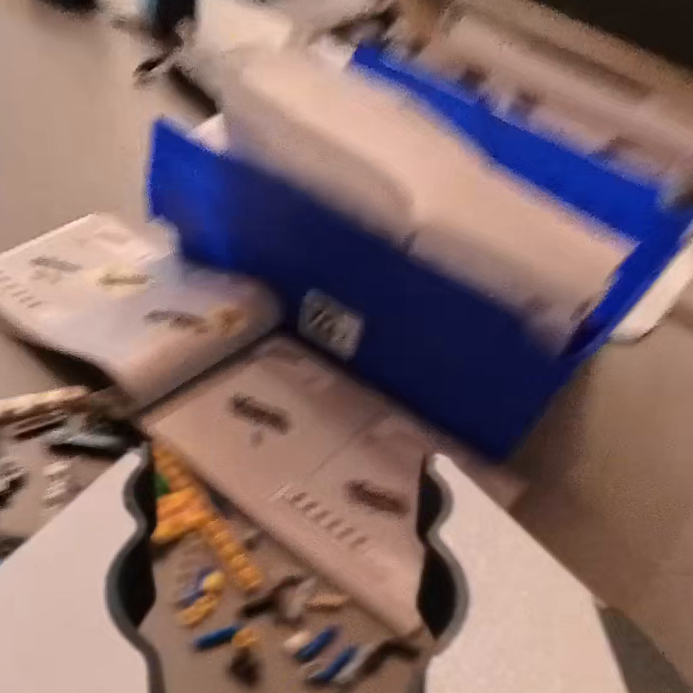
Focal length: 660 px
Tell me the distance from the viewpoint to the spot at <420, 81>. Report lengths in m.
0.540
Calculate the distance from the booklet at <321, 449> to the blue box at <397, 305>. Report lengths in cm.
8.9
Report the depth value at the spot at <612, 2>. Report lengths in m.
0.464
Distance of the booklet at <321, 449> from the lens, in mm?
373
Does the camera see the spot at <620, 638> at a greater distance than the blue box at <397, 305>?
Nope.
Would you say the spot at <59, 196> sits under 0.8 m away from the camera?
Yep.
